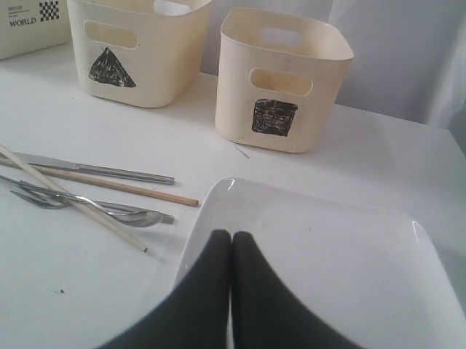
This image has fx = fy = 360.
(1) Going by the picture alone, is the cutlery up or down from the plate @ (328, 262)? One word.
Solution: Up
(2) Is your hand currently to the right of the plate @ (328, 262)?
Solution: No
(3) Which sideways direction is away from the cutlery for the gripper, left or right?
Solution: Right
